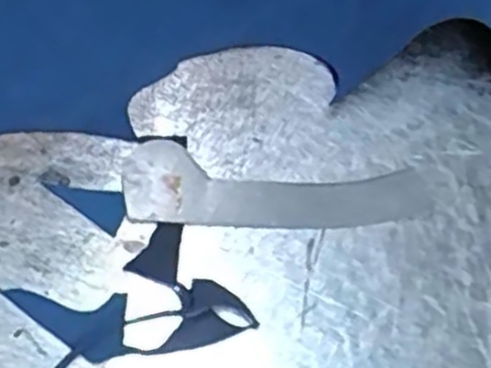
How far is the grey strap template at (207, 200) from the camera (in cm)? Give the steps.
Edges: (121, 178), (431, 202)
Real size ≈ 20.8 cm
Size in the image = √((431 − 121)² + (202 − 178)²) = 311 px
Focal length ≈ 730 px
Depth = focal length × real size / size in the image = 730 × 20.8 / 311 = 48.8 cm
